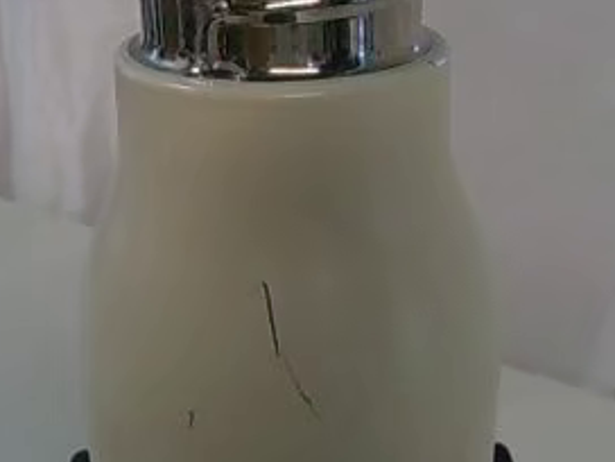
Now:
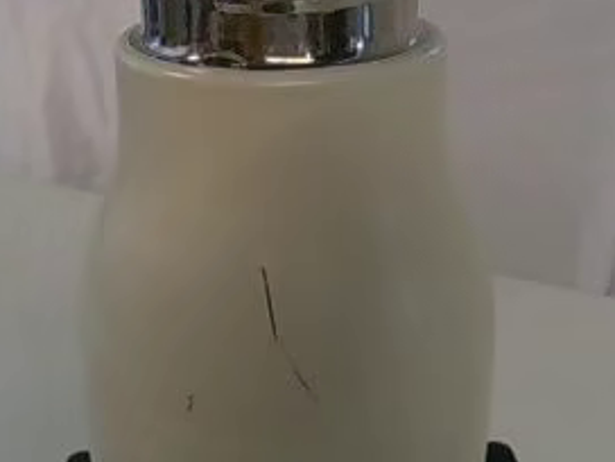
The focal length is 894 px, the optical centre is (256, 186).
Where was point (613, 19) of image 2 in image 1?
out of view
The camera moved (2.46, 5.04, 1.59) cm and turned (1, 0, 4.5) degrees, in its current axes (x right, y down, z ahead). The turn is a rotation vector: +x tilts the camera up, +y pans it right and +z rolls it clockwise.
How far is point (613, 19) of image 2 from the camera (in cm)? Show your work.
Match in image 1: out of view, so can't triangulate
Depth ≈ 45.1 cm
